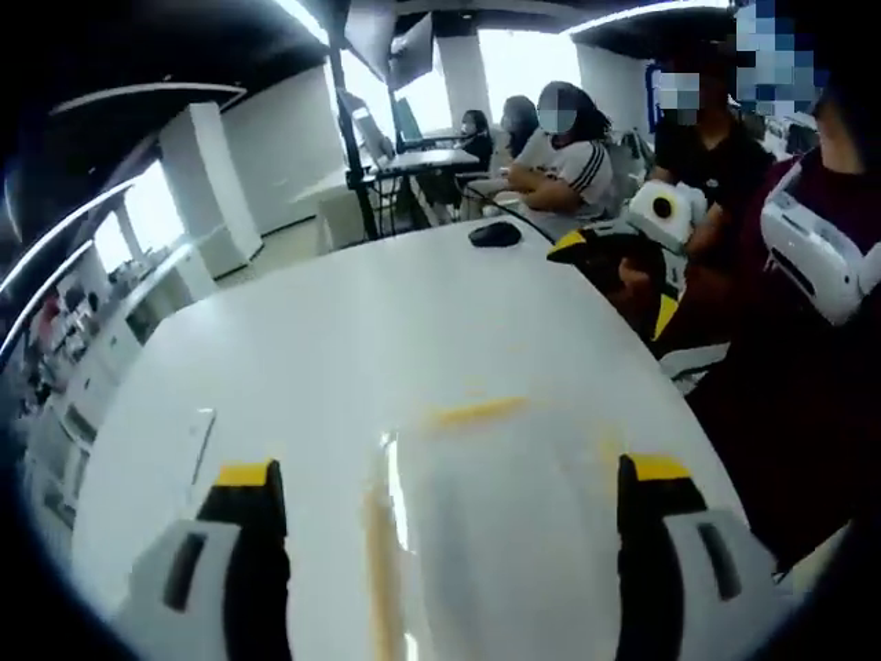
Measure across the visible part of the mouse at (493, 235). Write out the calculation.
Actual size ≈ 9.8 cm
Endpoints: (469, 239), (520, 231)
Size in the image = √((520 − 469)² + (239 − 231)²) = 52 px
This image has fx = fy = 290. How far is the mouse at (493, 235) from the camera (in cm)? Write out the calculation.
Distance = focal length × actual size ÷ size in the image = 290 × 9.8 ÷ 52 = 54.7 cm
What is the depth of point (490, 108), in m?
3.76
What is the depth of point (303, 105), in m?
3.16
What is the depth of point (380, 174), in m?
0.63
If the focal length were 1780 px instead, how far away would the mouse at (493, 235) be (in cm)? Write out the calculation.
Distance = focal length × actual size ÷ size in the image = 1780 × 9.8 ÷ 52 = 335.5 cm
